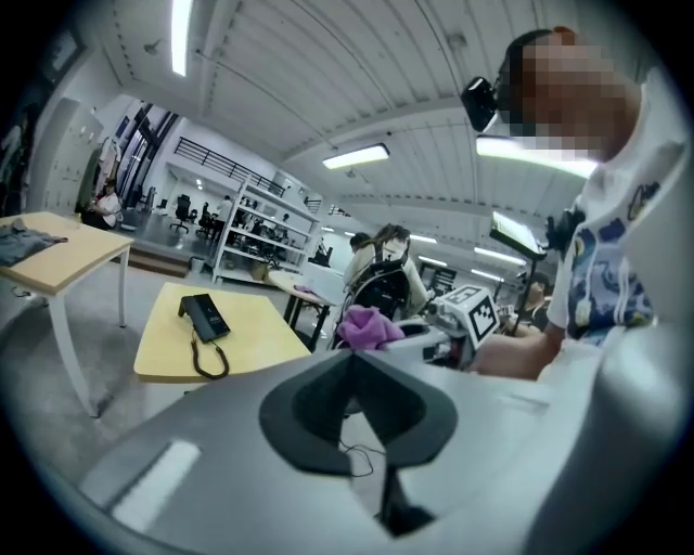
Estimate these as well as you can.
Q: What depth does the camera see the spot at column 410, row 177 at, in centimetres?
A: approx. 240.8 centimetres
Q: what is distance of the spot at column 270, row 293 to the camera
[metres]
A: approx. 3.099 metres
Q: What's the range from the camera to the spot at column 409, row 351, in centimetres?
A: approx. 19.4 centimetres
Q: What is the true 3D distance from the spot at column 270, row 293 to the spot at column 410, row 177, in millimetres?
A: approx. 3356 millimetres
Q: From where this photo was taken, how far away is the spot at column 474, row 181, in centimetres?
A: approx. 177.6 centimetres
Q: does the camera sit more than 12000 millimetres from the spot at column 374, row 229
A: no
